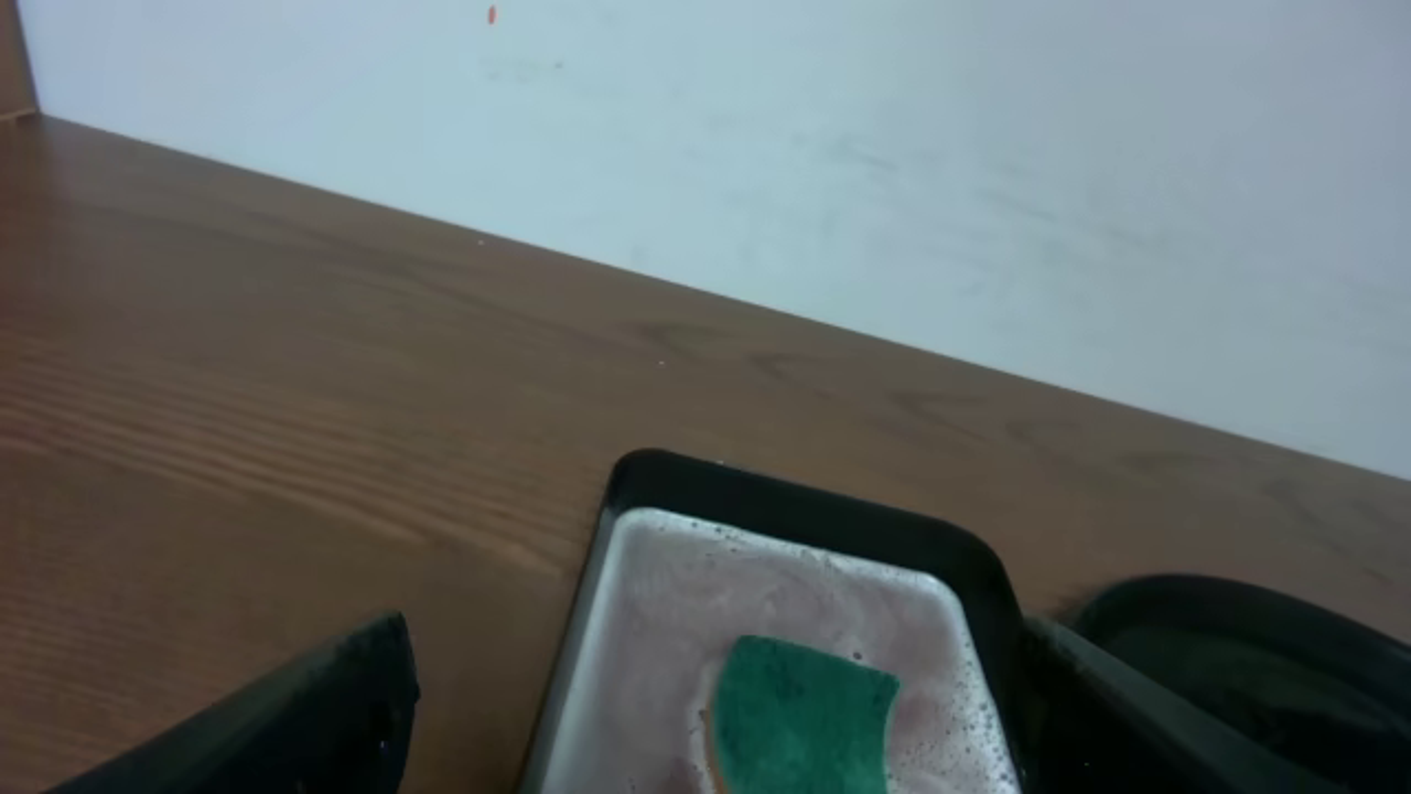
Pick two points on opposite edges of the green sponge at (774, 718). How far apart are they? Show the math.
Physical size ≈ 6.2 cm
Endpoints: (710, 710), (885, 732)
Size in pixels = √((885 - 710)² + (732 - 710)²) = 176 px
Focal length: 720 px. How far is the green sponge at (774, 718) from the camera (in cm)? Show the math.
Distance = focal length · physical size / size in pixels = 720 · 6.2 / 176 = 25.4 cm
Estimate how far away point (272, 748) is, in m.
0.066
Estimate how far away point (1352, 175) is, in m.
0.531
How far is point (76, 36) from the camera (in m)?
0.514
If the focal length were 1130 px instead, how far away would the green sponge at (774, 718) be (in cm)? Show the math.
Distance = focal length · physical size / size in pixels = 1130 · 6.2 / 176 = 39.8 cm
